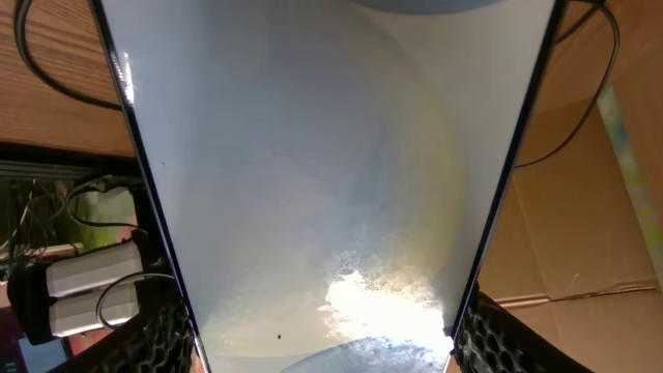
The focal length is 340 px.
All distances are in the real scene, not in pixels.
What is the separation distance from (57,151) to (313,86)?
440 millimetres

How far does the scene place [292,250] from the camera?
79 millimetres

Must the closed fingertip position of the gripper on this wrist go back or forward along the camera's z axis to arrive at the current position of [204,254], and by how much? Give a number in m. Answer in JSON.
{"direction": "back", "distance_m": 0.017}

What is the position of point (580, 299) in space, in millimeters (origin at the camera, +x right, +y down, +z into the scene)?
(580, 264, 778)

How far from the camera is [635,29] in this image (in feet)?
1.41

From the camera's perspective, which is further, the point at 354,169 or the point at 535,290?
the point at 535,290

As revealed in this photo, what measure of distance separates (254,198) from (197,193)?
1.2cm

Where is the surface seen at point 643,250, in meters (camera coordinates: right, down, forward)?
(0.690, 0.140, 0.738)

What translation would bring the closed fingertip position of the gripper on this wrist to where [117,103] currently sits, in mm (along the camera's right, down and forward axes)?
(-197, -111, 212)

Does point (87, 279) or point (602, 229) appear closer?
point (87, 279)

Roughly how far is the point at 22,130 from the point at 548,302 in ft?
3.29

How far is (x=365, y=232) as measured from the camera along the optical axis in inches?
3.01

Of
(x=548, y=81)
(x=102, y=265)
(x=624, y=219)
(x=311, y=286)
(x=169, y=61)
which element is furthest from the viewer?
(x=624, y=219)

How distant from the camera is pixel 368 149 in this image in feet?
0.22

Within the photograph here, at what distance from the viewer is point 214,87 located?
6.1 centimetres

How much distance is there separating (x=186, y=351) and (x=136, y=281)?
18.69 inches

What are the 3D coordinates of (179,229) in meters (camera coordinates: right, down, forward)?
(-0.034, 0.009, 0.075)

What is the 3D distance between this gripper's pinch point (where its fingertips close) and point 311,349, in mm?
14

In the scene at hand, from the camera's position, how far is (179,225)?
0.07 metres

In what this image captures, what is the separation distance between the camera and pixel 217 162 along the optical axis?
2.67 inches

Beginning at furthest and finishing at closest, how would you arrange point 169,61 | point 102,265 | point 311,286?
point 102,265
point 311,286
point 169,61

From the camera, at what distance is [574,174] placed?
2.589 ft

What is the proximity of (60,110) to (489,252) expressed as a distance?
34.59 inches

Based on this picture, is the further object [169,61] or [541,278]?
[541,278]

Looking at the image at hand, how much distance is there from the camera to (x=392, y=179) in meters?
0.07

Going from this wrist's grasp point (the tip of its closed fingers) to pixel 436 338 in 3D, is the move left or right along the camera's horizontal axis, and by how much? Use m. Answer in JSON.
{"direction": "right", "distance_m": 0.030}
